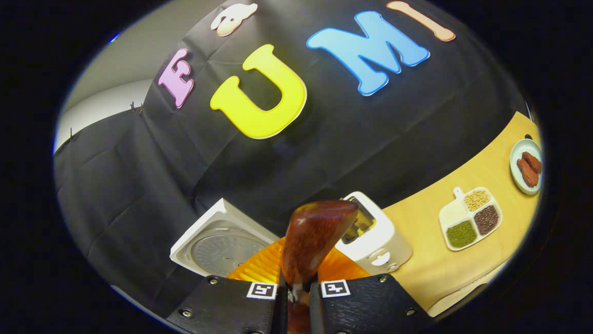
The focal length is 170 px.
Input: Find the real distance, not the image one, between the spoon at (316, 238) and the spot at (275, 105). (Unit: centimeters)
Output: 50.5 cm
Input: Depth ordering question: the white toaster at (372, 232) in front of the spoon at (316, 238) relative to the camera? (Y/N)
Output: N
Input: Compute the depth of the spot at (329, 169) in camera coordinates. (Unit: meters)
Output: 0.535 m
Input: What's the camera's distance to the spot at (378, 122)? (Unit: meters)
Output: 0.435 m
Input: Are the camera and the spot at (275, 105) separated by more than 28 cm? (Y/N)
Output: Y
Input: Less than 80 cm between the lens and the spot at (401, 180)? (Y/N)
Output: Y
